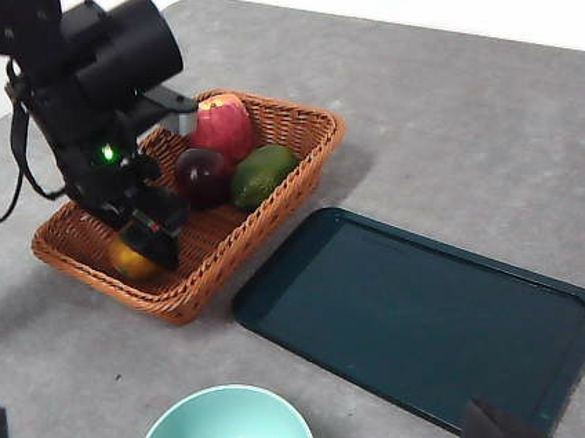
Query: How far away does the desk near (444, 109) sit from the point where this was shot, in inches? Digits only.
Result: 27.4
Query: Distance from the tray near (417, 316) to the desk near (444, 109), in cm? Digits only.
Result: 30.2
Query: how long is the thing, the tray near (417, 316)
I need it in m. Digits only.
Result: 0.270
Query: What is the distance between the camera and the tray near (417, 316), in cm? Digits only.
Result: 50.7
